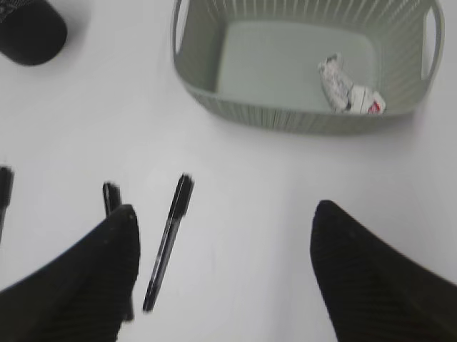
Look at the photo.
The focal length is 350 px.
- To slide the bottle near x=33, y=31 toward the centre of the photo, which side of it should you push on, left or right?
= left
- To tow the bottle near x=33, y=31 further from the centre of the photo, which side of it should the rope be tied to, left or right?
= left
